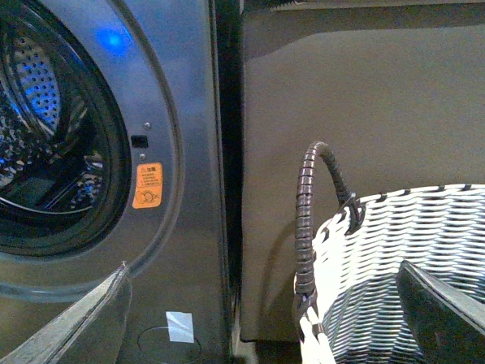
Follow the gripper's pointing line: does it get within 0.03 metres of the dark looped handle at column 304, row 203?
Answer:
No
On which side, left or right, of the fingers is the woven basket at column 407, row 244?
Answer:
Right
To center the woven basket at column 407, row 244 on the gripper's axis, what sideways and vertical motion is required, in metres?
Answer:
Right by 0.197 metres and down by 0.162 metres
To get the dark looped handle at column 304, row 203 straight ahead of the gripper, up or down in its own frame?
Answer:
Down
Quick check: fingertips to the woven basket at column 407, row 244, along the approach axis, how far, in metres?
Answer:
0.220 metres
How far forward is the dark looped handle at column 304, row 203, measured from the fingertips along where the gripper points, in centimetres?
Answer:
9.8 centimetres
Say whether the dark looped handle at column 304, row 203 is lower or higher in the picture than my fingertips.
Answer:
Higher
